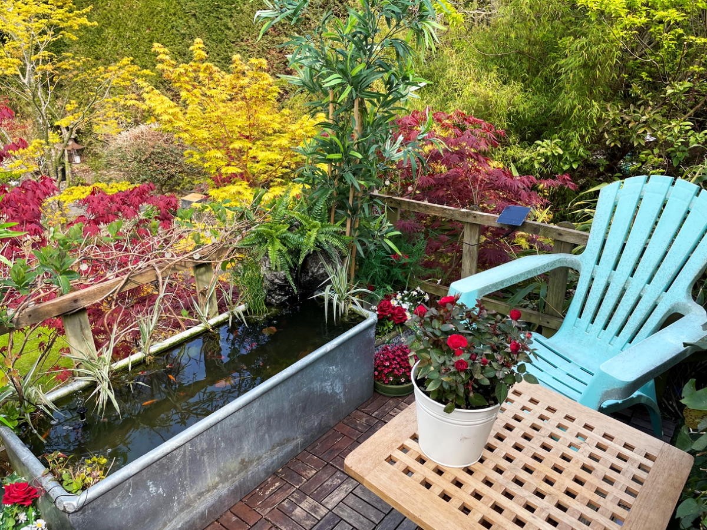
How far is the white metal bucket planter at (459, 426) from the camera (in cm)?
116.4
